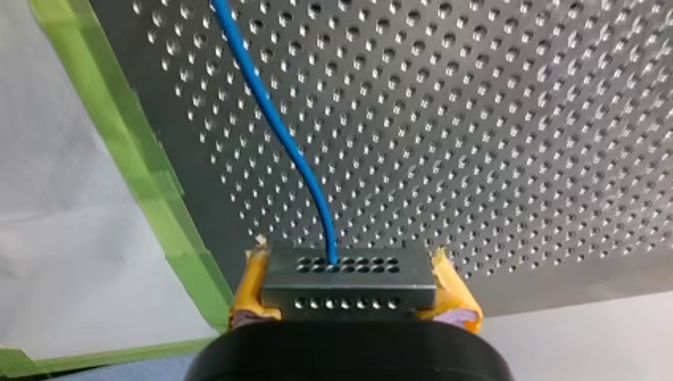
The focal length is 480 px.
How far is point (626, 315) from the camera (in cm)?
48.8
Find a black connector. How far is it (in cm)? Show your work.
Position in the image: (349, 275)
Edge pixels: (264, 280), (434, 280)
Span in the image = 434 - 264 = 170 px
Actual span ≈ 4.0 cm
Depth = focal length * actual span / span in the image = 480 * 4.0 / 170 = 11.3 cm
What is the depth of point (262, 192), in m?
0.399
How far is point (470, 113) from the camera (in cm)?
35.0
